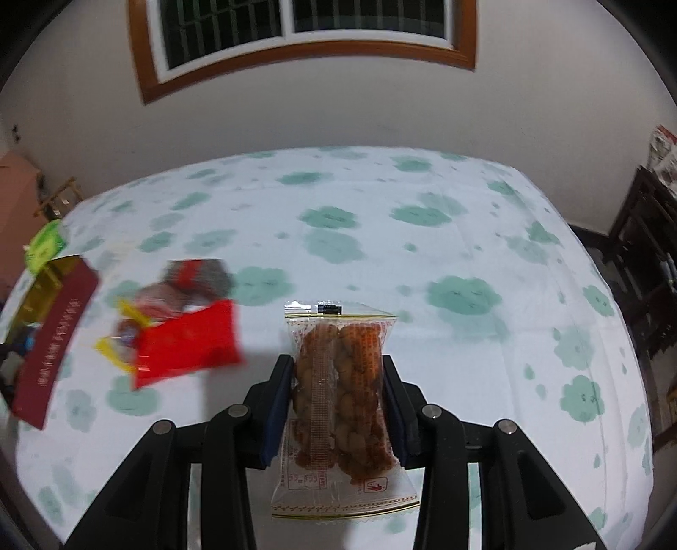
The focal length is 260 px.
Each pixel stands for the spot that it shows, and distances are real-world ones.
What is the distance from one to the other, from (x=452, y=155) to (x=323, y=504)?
21.52 inches

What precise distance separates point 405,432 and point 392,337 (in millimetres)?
123

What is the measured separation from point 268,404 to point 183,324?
150mm

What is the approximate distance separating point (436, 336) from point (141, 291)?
25.8 cm

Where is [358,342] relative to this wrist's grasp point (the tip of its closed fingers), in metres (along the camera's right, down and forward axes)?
(0.010, -0.015, -0.018)

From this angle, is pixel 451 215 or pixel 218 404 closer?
pixel 218 404

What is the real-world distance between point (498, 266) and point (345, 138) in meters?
1.00

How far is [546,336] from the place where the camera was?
0.575 ft

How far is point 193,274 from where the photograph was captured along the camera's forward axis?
195 millimetres

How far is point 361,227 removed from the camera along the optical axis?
276 mm

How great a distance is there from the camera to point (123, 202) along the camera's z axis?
41.2 cm

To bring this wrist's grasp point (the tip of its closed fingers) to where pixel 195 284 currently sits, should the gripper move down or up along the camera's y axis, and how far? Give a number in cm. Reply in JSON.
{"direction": "up", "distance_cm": 4.3}

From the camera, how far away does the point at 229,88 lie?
800mm

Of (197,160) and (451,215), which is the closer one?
(451,215)

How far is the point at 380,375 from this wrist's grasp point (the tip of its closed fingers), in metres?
0.03

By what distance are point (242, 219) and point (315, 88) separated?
2.969 ft

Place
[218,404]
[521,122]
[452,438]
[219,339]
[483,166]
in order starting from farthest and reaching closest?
[521,122] → [483,166] → [219,339] → [218,404] → [452,438]

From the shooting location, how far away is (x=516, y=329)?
0.18 m

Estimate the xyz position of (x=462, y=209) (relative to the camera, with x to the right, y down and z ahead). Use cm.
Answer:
(16.8, -10.9, 29.8)

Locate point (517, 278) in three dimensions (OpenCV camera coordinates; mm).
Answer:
(189, -15, 219)

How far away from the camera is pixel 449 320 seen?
19.6 cm

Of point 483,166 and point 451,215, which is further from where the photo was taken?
point 483,166

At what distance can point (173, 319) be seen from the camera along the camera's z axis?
192 millimetres

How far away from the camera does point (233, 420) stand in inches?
2.74

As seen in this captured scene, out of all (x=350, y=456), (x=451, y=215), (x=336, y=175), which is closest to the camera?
(x=350, y=456)

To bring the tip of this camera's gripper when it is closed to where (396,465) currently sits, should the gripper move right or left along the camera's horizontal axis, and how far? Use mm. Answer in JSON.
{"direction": "right", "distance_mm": 23}

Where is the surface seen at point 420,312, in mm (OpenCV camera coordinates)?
(71, 16, 203)
